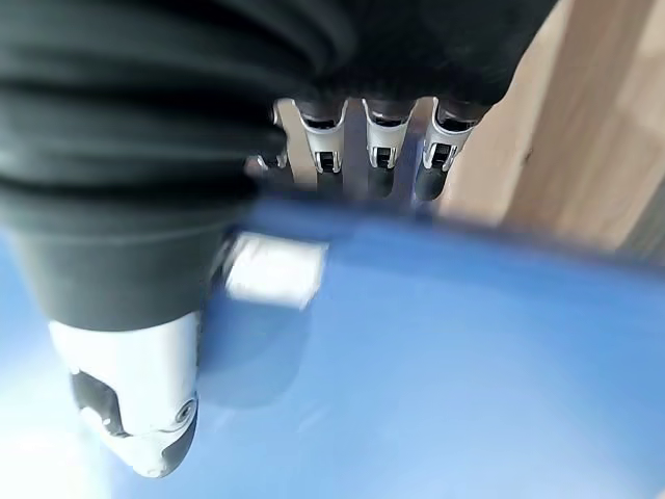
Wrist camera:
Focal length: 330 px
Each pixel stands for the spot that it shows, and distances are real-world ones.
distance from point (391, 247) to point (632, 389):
4.7 in
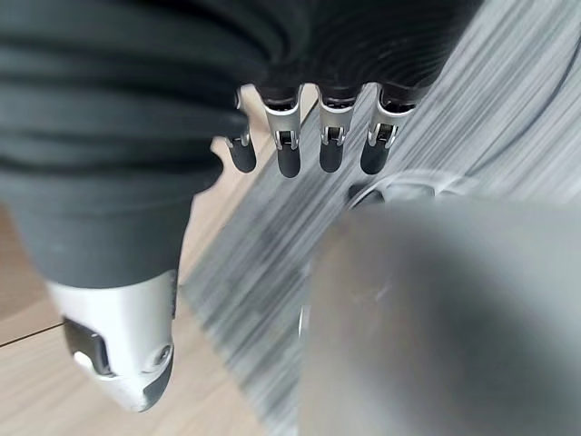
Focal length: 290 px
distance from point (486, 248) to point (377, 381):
4.3 in
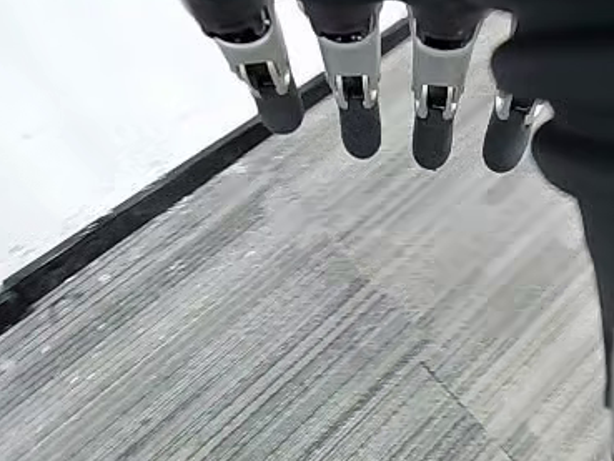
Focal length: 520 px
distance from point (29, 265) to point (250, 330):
9.2 in
